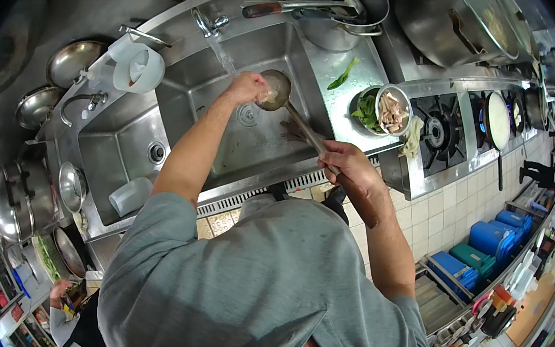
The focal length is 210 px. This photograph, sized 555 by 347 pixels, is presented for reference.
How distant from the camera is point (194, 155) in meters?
0.381

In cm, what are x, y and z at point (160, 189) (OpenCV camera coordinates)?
(-20.7, 2.7, 32.6)

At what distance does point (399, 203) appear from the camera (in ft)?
5.575

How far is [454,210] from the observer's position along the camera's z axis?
1.689 m

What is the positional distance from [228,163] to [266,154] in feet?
0.618

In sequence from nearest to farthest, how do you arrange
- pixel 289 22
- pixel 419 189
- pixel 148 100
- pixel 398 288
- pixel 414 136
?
pixel 398 288 < pixel 289 22 < pixel 414 136 < pixel 419 189 < pixel 148 100

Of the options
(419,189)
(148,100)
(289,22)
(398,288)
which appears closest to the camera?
(398,288)

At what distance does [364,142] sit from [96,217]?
1185 mm

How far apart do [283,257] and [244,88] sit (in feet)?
1.369

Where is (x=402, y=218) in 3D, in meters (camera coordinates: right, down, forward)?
(1.198, 0.415, 1.705)

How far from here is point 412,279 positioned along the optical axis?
33.3 cm

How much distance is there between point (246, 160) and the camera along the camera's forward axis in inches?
37.68

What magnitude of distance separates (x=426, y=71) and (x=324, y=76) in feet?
1.238

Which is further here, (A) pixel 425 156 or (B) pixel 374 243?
(A) pixel 425 156

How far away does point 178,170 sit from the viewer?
357 millimetres

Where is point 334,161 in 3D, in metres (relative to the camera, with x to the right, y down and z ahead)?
(0.109, -0.024, 0.389)

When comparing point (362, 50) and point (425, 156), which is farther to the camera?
point (425, 156)

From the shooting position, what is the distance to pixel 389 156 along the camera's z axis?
806mm

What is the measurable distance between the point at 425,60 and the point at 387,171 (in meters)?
0.545

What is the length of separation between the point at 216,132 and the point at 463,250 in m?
2.892

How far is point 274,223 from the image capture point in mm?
341

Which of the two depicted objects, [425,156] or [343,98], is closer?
[343,98]

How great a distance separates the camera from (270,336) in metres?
0.147
